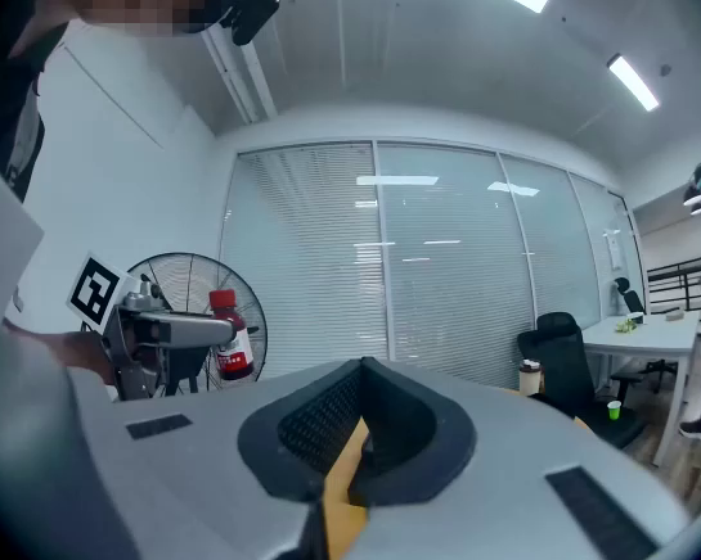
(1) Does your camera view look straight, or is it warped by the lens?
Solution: The view is warped, with straight lines such as the top of the partition bending in a wide-angle curve.
(2) Give me the depth of pixel x=202, y=287. Answer in mm. A rough figure will do. Tell me briefly.
Solution: I'd estimate 778 millimeters.
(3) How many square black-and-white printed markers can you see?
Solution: I can see one square black-and-white marker.
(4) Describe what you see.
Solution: I see an office-like room with a glass partition and blinds, a gripper holding a red-capped bottle in front of a large fan on the left, a black chair and white table on the right, and my own grey and black gripper in the foreground.
(5) The fan at x=194, y=276 is how far from pixel x=281, y=367? Answer in mm. A rough figure will do. Tell me briefly.
Solution: My estimate is 679 millimeters.
(6) Say which is nearer to the lens: the fan at x=194, y=276 or pixel x=250, y=278. Tell me briefly.
Solution: That would be the fan at x=194, y=276.
(7) Estimate the real-world distance between pixel x=403, y=285 and pixel x=494, y=183. Answer in mm. A rough figure will do. Tell me briefly.
Solution: It's about 1121 millimeters.
